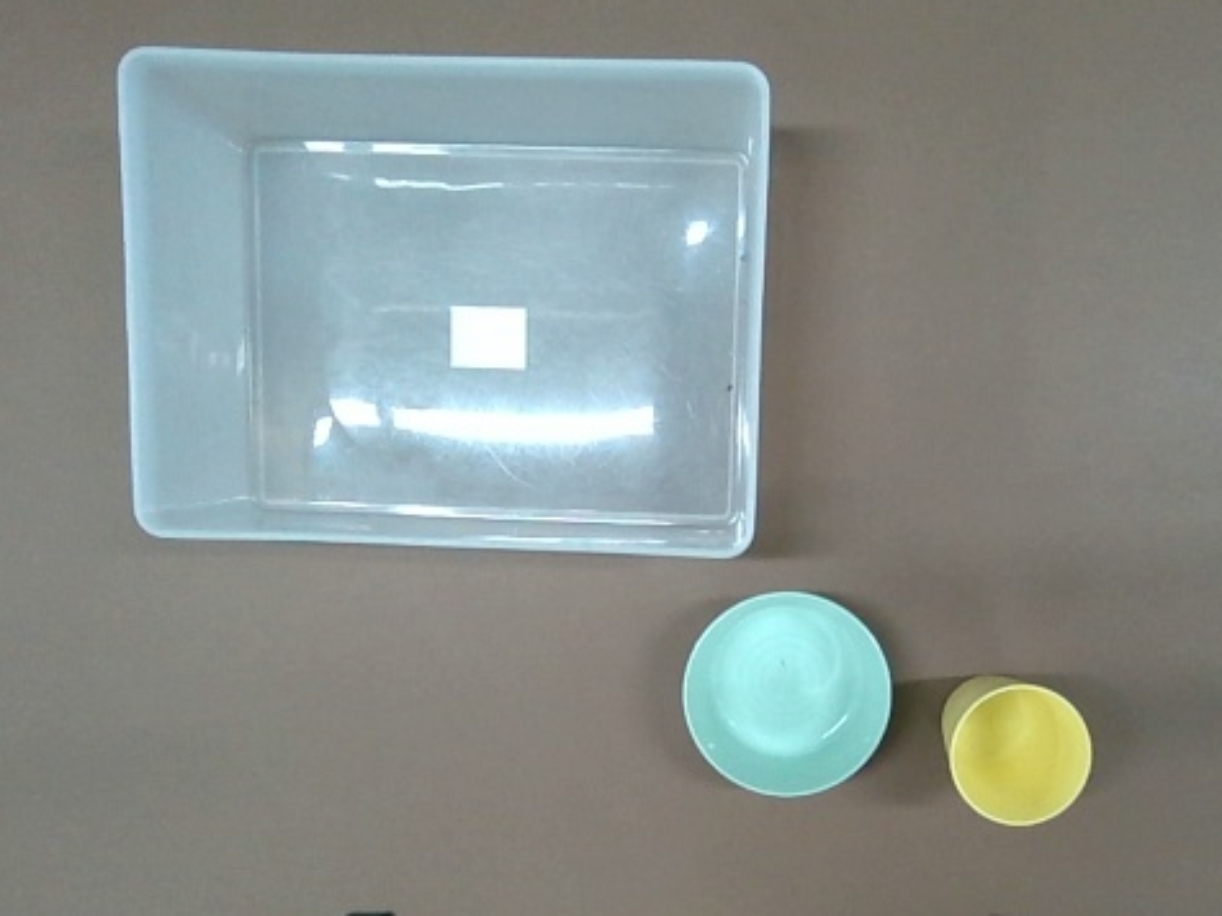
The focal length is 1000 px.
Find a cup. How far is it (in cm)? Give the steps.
Pixel: (1017, 742)
Opposite edges: (948, 751), (1092, 751)
Size in pixels = 1092 - 948 = 144 px
True size ≈ 7.8 cm
Depth = focal length · true size / size in pixels = 1000 · 7.8 / 144 = 54.2 cm
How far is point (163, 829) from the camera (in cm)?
63.0
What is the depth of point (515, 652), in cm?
61.5
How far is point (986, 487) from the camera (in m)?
0.600
